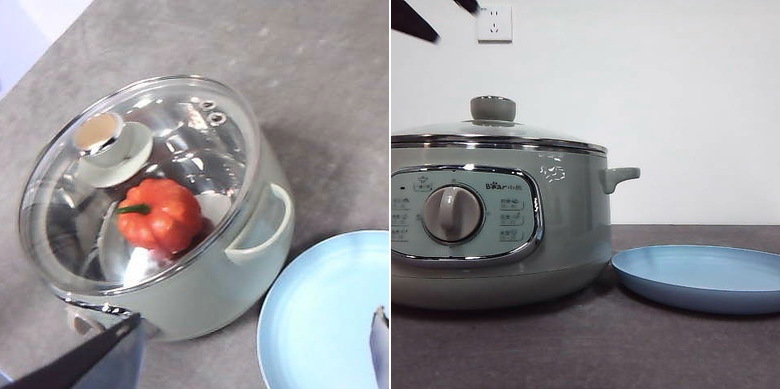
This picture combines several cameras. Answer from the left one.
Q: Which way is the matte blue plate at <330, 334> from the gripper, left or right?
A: Right.
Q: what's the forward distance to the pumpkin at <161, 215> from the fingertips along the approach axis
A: 10.9 inches.
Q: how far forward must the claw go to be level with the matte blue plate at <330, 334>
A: 9.5 inches.
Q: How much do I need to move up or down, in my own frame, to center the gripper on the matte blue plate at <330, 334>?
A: 6.4 inches down.
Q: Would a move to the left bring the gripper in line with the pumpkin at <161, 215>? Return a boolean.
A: True
